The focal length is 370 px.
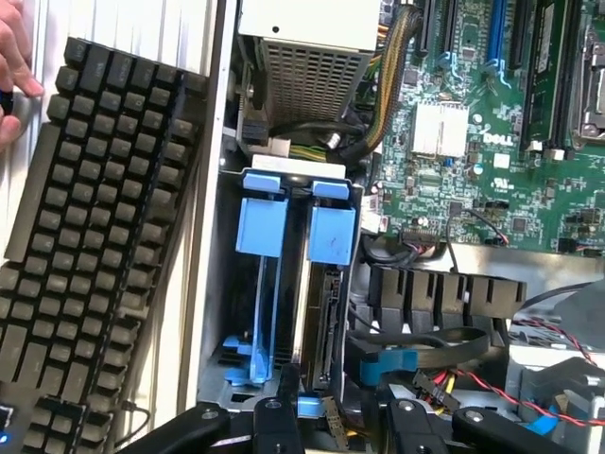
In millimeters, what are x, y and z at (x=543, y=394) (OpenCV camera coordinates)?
(145, 99, 222)

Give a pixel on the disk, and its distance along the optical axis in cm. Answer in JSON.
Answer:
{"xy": [319, 317], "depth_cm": 18.9}

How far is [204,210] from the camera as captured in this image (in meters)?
0.164

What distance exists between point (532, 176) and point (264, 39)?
0.900 feet

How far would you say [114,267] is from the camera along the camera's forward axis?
30.1cm

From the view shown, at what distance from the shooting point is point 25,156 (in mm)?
329

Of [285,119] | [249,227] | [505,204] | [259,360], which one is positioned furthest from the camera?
[505,204]

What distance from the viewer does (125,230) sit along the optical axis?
29.9cm

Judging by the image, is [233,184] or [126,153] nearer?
[233,184]

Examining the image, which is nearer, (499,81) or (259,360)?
(259,360)

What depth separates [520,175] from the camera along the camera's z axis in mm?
326

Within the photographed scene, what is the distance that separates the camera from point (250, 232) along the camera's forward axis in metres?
0.179

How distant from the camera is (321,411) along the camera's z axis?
18.4 centimetres

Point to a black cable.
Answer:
[445,340]

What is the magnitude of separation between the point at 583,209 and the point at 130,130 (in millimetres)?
395

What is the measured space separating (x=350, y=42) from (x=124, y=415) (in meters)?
0.355

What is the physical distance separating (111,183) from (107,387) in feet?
0.555

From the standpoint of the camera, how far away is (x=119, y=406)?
320 mm

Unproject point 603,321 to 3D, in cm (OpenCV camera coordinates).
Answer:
(21.0, 6.3, 25.7)
